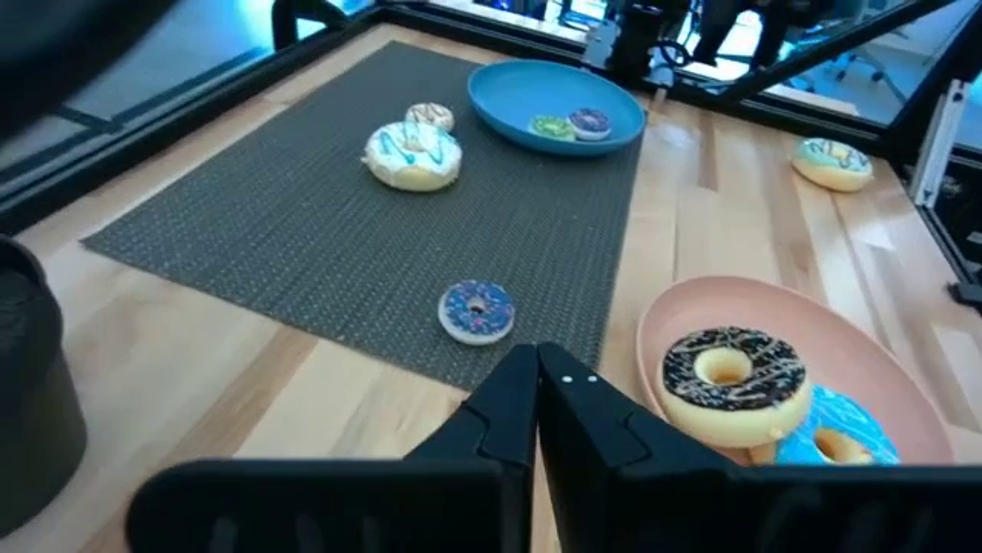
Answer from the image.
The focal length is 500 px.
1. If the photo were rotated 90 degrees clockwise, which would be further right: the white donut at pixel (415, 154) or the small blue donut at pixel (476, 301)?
the white donut
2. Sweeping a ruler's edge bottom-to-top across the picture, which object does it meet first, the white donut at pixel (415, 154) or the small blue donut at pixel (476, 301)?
the small blue donut
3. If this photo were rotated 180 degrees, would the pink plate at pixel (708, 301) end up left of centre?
yes
